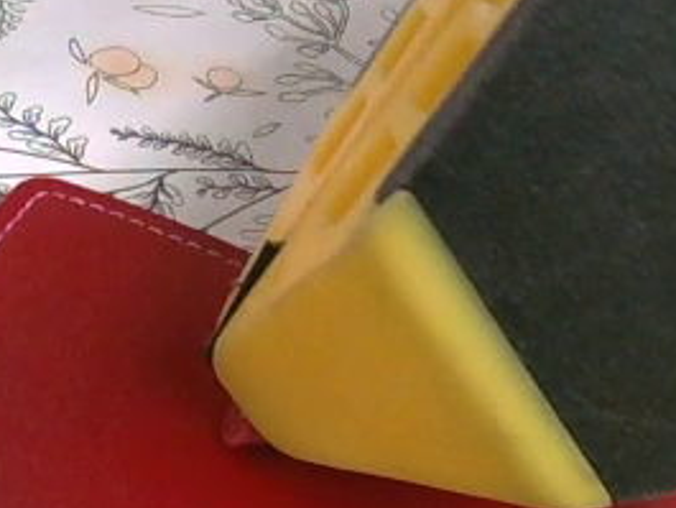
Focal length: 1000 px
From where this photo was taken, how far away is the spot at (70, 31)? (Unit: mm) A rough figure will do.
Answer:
192mm
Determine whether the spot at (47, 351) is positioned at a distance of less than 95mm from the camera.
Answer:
no
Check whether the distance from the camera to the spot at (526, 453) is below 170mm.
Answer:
yes
